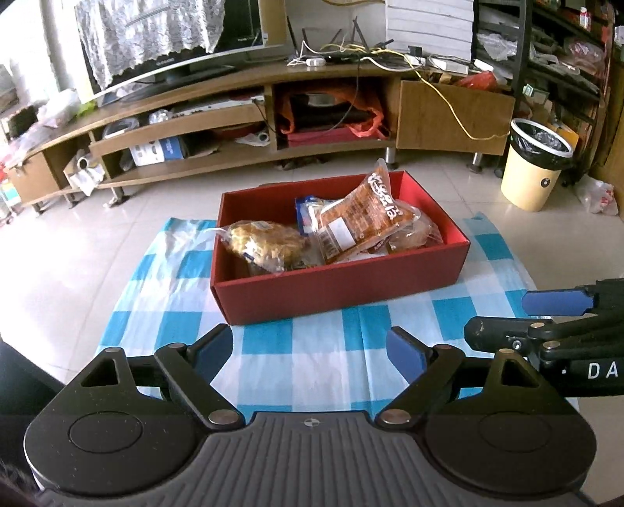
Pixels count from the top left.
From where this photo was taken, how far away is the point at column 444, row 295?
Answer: 330 mm.
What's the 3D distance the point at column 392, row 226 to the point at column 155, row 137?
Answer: 869 mm.
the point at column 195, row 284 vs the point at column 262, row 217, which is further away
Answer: The point at column 262, row 217.
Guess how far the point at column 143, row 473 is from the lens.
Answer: 35 mm.
